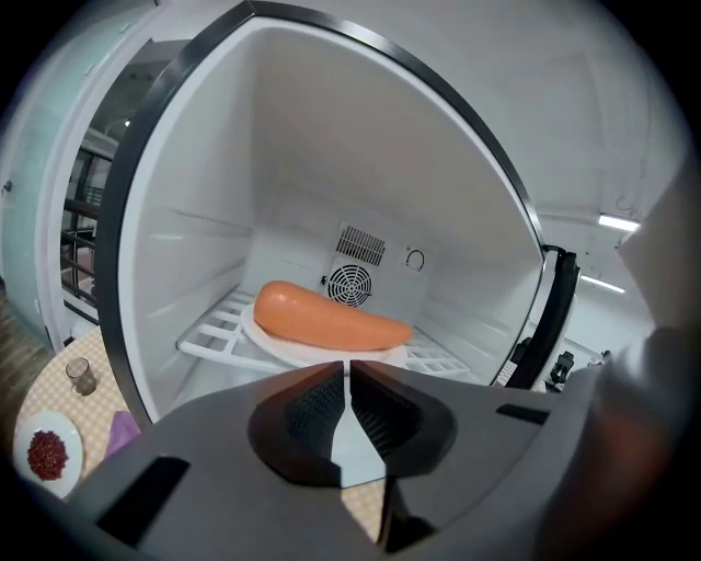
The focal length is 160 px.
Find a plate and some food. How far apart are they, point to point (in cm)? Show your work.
Plate: at (300, 355), depth ≈ 12.9 cm
Food: at (288, 310), depth ≈ 12.0 cm
Gap in the image plane ≈ 4.1 cm
Depth gap = 12.9 − 12.0 = 0.9 cm
Distance = √(gap in the image plane² + depth gap²) = √(4.1² + 0.9²) = 4.2 cm
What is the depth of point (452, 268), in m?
0.28
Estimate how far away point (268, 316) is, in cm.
11.7
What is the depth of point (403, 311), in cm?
32.3
